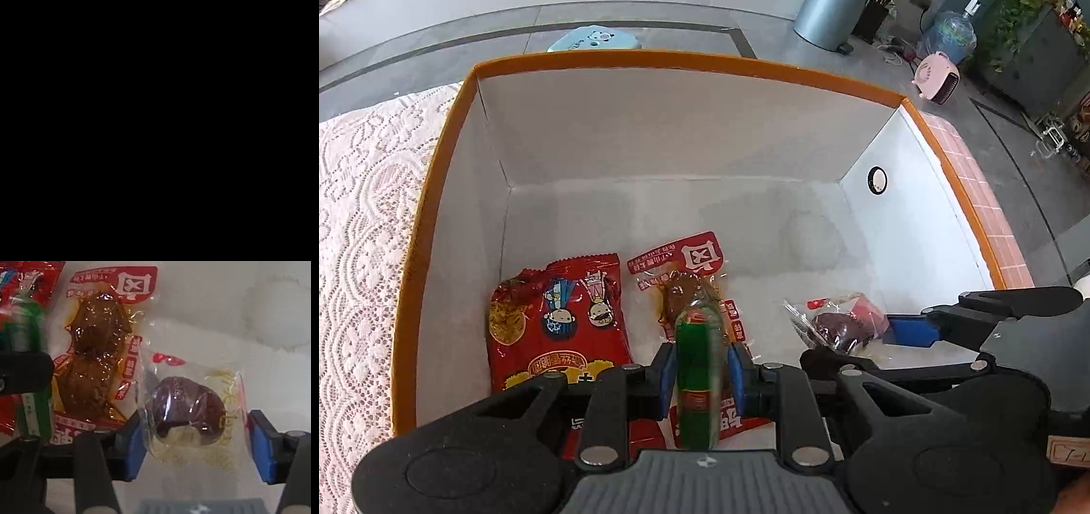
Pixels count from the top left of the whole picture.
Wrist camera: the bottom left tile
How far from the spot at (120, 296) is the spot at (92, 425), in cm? 8.6cm.
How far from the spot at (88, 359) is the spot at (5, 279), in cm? 8.7cm.
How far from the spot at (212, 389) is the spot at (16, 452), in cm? 7.5cm.
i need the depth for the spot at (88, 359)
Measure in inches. 8.2in.
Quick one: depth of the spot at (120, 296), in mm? 219mm.
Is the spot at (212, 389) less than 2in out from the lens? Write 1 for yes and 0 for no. 0
